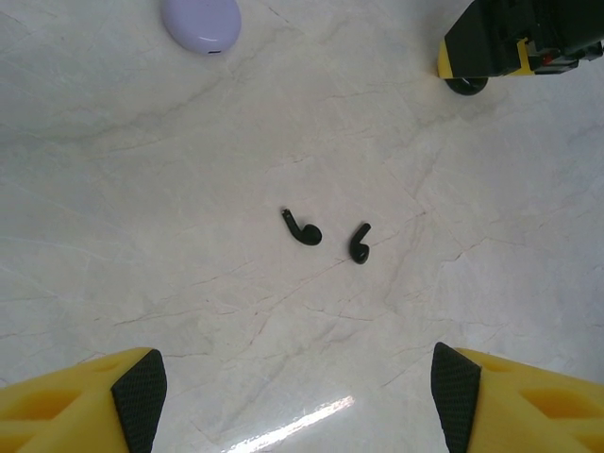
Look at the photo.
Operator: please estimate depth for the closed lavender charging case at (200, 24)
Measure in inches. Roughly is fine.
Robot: about 9 in
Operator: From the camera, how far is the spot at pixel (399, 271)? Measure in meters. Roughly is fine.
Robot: about 0.30 m
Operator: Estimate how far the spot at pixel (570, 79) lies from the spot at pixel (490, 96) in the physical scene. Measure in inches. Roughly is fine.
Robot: about 7 in
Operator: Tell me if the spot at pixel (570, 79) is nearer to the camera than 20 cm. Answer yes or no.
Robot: no
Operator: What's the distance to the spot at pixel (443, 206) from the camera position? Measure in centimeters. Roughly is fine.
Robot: about 33 cm
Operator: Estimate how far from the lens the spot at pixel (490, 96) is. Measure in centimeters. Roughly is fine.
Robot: about 39 cm
